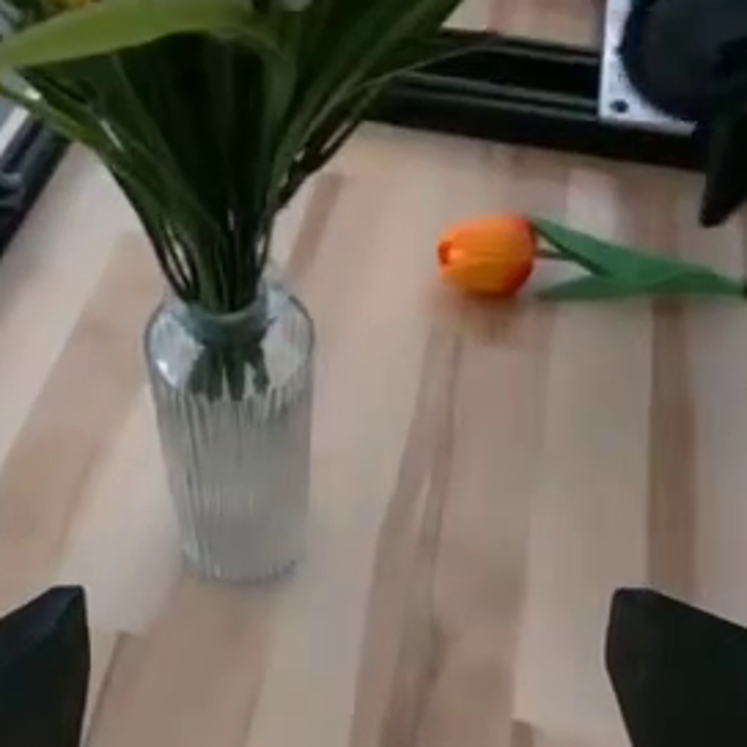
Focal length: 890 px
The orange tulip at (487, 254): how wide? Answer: 4.4 cm, roughly.
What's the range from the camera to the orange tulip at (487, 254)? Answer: Around 40.4 cm.
